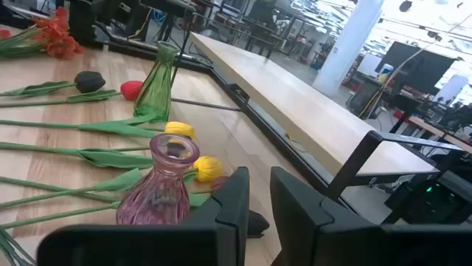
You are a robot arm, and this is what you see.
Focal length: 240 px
With one ping from a sonar on the camera, would it pick up the echo off the stem at (28, 184) after the one off the red tulip at (130, 88)? -> no
Suppose you tipped the photo onto its side so its top edge faced right. Which of the dark tulip at (89, 80) or the stem at (28, 184) would sit nearer the left edge? -> the stem
Of the stem at (28, 184) and the dark tulip at (89, 80), is the dark tulip at (89, 80) the one that isn't nearer the camera? -> yes
